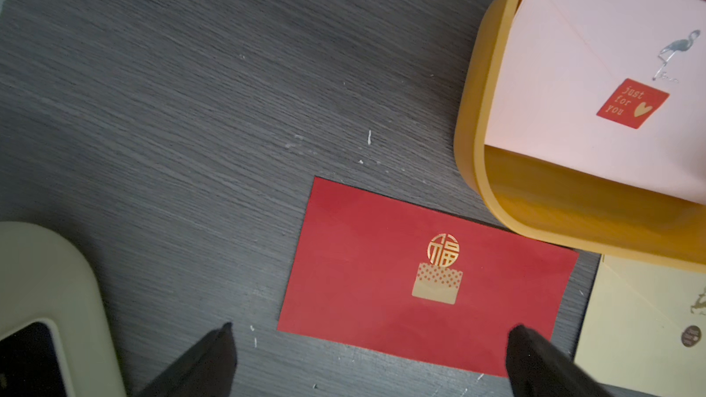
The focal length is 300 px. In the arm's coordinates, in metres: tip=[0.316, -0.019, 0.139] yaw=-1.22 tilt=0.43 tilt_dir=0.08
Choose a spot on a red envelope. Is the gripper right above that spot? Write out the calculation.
Red envelope: at (346, 255)
Going straight down, the gripper lands at: (343, 244)
Offset right in the picture ~ 0.002 m
Offset up in the picture ~ -0.008 m
Picture right, in the arm's axes = (cos(yaw), sin(yaw)) = (cos(-1.22), sin(-1.22)) = (0.344, -0.939)
Picture up, in the arm's axes = (-sin(yaw), cos(yaw)) = (0.939, 0.344)
Move = offset right * picture right + offset up * picture up = 0.002 * (0.344, -0.939) + (-0.008) * (0.939, 0.344) = (-0.007, -0.005) m
Goal = tip + move = (0.316, -0.019) + (-0.007, -0.005) = (0.309, -0.024) m
Length of the move = sqrt((-0.007)**2 + (-0.005)**2) = 0.009 m
Lined up (within 0.02 m)? 0.009 < 0.02, so yes
